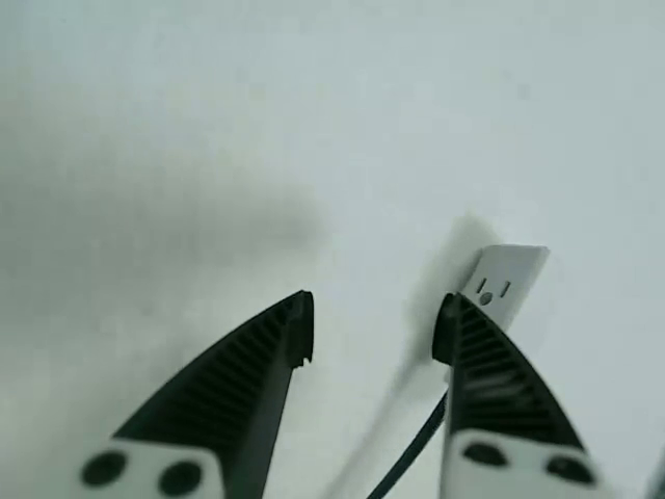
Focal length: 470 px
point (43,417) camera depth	0.137 metres
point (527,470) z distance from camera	0.073 metres
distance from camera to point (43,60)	0.137 metres
